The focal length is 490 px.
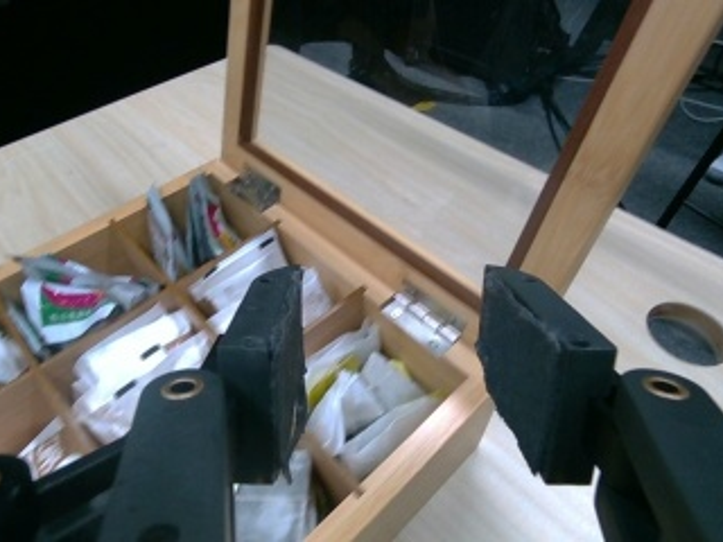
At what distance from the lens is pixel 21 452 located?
0.752ft

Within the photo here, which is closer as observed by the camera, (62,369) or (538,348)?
(538,348)

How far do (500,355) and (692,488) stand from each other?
0.124 ft

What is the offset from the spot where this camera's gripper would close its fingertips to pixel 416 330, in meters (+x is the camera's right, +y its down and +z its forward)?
(0.020, 0.022, 0.122)

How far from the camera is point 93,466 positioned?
65mm

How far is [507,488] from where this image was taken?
10.07 inches

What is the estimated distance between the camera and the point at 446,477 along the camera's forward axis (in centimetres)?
25.0

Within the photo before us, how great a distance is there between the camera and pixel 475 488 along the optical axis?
0.841 ft

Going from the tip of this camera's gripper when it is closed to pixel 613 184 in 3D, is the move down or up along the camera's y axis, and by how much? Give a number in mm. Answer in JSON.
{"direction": "up", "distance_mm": 36}

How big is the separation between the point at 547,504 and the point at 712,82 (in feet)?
7.02

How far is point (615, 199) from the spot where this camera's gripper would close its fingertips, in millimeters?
106

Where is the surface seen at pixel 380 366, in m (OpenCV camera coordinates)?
(0.009, 0.047, 0.241)

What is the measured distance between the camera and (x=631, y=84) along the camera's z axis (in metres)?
0.15

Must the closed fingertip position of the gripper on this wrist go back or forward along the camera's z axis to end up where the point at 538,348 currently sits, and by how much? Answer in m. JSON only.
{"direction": "back", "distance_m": 0.040}

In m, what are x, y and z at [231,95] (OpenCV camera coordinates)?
(-0.080, -0.107, 0.298)

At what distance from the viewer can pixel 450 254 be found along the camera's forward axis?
232mm

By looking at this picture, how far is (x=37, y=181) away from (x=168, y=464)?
46.9cm

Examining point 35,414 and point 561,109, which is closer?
point 561,109

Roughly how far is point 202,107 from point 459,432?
442 millimetres

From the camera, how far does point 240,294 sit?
0.885 feet

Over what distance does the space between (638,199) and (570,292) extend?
1229 mm

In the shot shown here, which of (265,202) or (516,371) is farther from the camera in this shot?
(265,202)

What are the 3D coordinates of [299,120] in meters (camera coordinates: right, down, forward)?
(-0.035, -0.085, 0.276)

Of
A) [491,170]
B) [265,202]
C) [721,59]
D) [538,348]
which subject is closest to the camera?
[538,348]

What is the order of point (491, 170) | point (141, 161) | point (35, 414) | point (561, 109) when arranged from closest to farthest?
point (561, 109)
point (491, 170)
point (35, 414)
point (141, 161)

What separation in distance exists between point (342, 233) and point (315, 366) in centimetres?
7.4

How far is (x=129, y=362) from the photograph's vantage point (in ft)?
0.76
